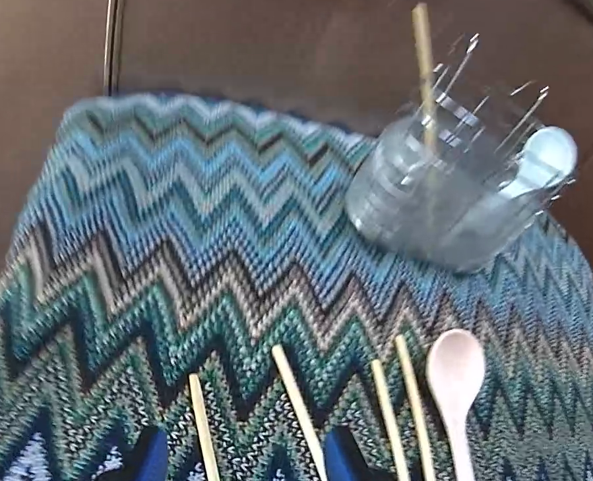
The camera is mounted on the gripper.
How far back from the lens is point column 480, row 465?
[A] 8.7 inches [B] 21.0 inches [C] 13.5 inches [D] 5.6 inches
A
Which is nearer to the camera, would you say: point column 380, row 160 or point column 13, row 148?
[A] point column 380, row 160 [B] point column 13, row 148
A
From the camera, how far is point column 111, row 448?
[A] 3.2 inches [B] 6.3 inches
B
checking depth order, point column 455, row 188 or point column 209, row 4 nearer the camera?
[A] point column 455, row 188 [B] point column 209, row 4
A
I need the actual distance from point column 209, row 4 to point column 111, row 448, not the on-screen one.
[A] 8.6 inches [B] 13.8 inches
B
